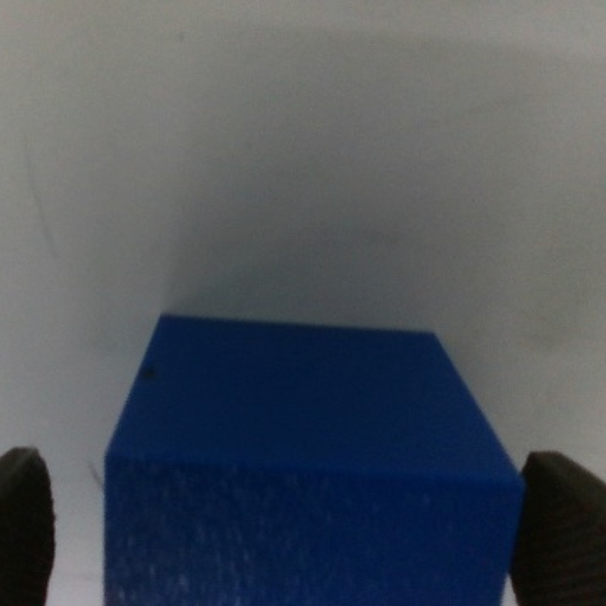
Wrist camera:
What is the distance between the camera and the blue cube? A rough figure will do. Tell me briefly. The camera is separated from the blue cube by 0.10 m.
